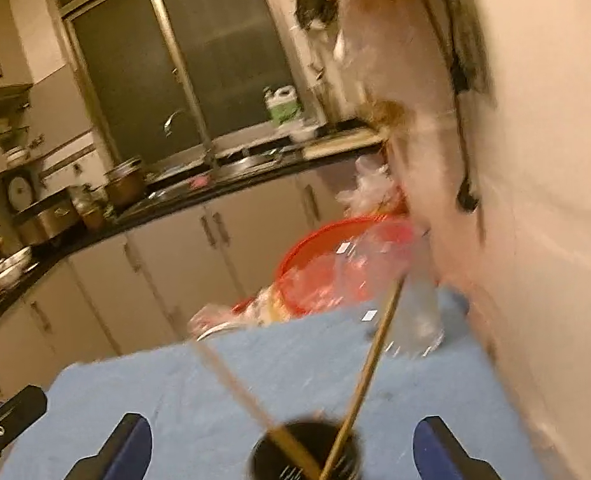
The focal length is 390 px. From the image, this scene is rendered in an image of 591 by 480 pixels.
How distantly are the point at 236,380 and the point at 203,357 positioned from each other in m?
0.09

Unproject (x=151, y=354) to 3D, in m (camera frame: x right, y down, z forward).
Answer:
(-0.239, 0.183, 0.592)

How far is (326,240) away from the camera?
0.94 meters

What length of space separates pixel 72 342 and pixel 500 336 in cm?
155.4

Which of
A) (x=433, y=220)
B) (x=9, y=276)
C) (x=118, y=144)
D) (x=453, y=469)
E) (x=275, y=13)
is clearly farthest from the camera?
(x=118, y=144)

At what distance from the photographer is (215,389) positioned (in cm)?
46.9

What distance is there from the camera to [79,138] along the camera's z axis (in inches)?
73.86

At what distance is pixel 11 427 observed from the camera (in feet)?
0.48

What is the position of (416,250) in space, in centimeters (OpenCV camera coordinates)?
(12.4, 0.8, 38.8)

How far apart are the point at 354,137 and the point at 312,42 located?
61.0 cm

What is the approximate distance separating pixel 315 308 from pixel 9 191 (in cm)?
190.4

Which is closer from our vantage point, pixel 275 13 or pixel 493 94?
pixel 493 94

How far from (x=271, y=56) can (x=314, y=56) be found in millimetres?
249

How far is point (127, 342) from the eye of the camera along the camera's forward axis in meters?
1.71

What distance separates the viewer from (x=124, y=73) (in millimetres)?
1856

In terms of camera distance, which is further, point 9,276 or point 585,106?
point 9,276

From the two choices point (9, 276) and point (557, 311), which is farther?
point (9, 276)

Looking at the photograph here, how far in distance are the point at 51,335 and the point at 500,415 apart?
5.074 ft

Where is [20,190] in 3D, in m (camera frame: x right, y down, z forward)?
(-1.508, -0.351, 1.774)

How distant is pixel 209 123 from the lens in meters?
1.98

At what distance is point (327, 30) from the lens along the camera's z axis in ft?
5.25

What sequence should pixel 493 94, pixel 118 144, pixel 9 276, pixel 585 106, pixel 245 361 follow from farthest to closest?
pixel 118 144 → pixel 9 276 → pixel 245 361 → pixel 493 94 → pixel 585 106

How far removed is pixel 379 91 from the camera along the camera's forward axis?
1.909 feet
